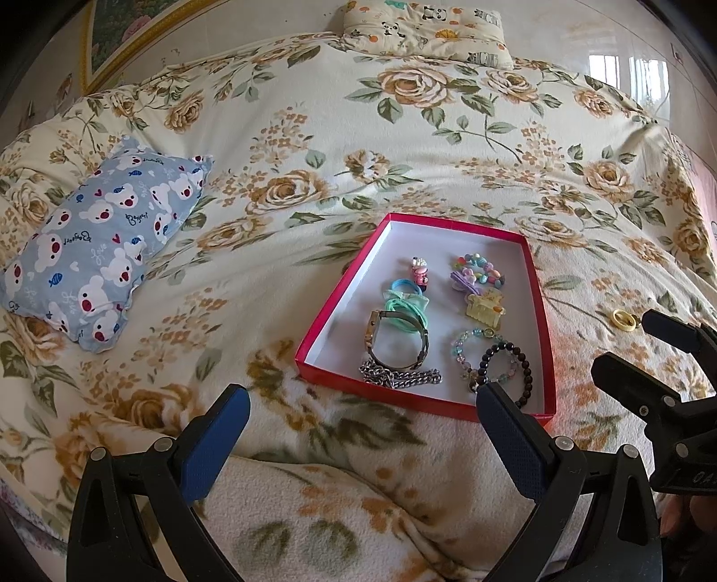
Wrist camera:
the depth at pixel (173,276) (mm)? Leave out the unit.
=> 493
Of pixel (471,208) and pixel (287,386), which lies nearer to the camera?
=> pixel (287,386)
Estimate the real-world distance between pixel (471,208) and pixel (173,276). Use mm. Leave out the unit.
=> 641
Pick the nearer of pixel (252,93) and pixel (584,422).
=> pixel (584,422)
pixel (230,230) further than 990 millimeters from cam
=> no
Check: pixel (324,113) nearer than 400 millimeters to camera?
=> no
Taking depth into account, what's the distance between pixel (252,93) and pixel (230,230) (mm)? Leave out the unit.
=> 389
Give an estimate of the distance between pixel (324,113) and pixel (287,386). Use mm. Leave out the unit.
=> 627
